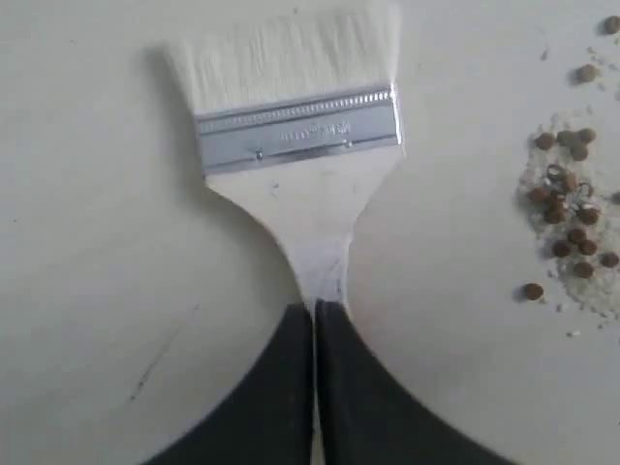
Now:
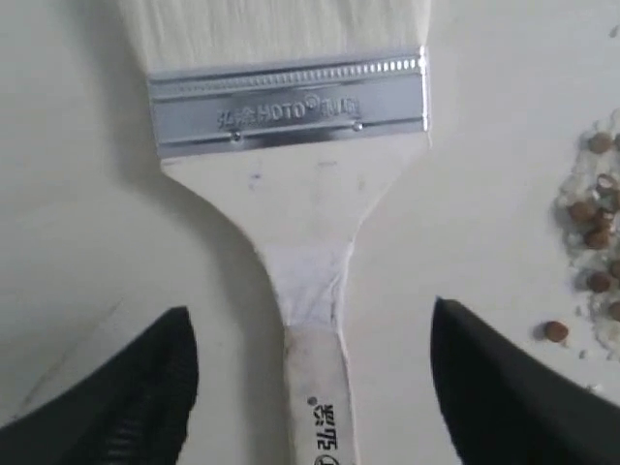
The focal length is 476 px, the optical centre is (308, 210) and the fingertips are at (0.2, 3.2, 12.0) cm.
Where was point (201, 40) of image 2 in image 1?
[232, 88]
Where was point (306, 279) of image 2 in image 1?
[317, 262]
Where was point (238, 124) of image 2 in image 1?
[261, 147]
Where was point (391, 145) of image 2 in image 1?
[375, 156]
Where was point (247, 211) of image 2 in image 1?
[270, 212]
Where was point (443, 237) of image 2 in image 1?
[428, 228]
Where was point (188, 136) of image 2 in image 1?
[225, 158]
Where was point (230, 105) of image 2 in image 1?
[254, 133]
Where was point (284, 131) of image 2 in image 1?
[294, 150]
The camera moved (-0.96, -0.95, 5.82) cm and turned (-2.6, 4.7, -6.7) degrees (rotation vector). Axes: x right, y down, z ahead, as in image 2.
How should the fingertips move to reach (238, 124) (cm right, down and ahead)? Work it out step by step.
Match in image 1: (261, 147)
Lens distortion: small
Without the rotation = (261, 147) rotated by (2.6, -4.7, 6.7) degrees = (230, 117)
Disparity in x = 230 - 238 = -8 px, too small to triangulate
Depth ≈ 16.3 cm
Right of the camera = (x - centre x) * depth / focal length = (238 - 308) * 16.3 / 476 = -2.4 cm
Down from the camera = (y - centre y) * depth / focal length = (124 - 210) * 16.3 / 476 = -2.9 cm
From the fingertips = (right, down, depth) - fingertips = (-2.4, -2.9, 16.3) - (0.2, 3.2, 12.0) = (-2.6, -6.1, 4.3) cm
Is that point where the fingertips would close? no
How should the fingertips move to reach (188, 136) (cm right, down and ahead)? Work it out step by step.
Match in image 1: (225, 158)
Lens distortion: too large to triangulate
Depth ≈ 16.2 cm
Right of the camera = (x - centre x) * depth / focal length = (188 - 308) * 16.2 / 476 = -4.1 cm
Down from the camera = (y - centre y) * depth / focal length = (136 - 210) * 16.2 / 476 = -2.5 cm
From the fingertips = (right, down, depth) - fingertips = (-4.1, -2.5, 16.2) - (0.2, 3.2, 12.0) = (-4.3, -5.7, 4.2) cm
Is that point where the fingertips would close? no
